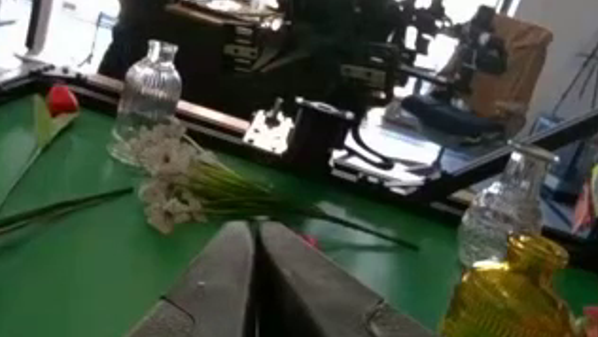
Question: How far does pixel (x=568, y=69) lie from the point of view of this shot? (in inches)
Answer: roughly 197.1 inches

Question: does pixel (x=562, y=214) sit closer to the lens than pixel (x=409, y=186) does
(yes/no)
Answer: no

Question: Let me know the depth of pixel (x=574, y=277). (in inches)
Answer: roughly 29.6 inches

